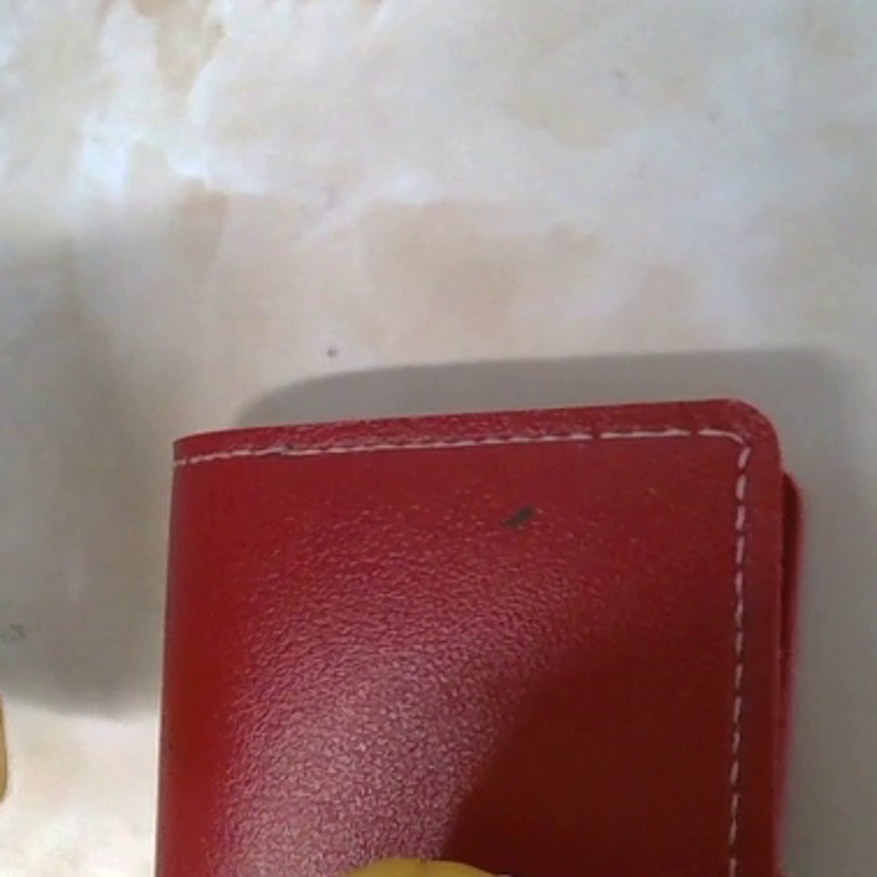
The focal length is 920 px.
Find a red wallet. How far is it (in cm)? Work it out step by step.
Location: (483, 639)
Edges: (163, 722), (783, 722)
Size in the image = 783 - 163 = 620 px
Physical size ≈ 6.6 cm
Depth = focal length * physical size / size in the image = 920 * 6.6 / 620 = 9.8 cm
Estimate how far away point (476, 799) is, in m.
0.09
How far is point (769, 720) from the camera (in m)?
0.08
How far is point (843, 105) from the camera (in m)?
0.09
